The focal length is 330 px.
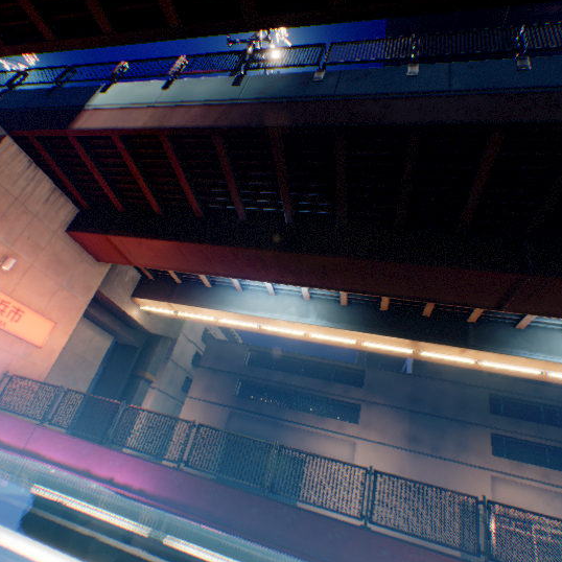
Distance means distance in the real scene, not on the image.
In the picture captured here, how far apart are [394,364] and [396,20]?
47.4 m

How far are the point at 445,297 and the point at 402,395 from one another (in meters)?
19.9

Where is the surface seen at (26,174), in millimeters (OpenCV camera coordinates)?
(-8998, -3735, 11783)

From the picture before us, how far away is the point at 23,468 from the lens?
16.0 feet

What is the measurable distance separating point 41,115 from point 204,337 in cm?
3281

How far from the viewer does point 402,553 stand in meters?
7.02

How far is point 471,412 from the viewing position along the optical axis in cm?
2643

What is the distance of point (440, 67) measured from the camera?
8.89m

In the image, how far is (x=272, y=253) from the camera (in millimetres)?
11174

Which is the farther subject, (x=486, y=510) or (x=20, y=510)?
(x=486, y=510)

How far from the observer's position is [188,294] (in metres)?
17.5

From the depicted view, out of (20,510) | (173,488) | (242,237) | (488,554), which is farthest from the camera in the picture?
(242,237)

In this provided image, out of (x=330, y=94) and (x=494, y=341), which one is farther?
(x=494, y=341)

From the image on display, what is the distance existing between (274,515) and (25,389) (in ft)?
35.4

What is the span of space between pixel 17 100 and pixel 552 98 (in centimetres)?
1695

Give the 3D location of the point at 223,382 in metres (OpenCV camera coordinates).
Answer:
(-5.46, 9.62, 31.20)

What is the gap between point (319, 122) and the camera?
8.60 meters

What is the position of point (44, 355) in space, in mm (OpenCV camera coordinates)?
(-9421, 2987, 13128)

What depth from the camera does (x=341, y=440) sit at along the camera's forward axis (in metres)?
27.2

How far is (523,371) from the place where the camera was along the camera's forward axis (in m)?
14.1

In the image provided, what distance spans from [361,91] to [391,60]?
1.36m

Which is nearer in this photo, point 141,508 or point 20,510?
point 20,510

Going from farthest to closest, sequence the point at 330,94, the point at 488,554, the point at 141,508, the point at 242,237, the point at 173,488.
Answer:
the point at 242,237
the point at 330,94
the point at 173,488
the point at 488,554
the point at 141,508
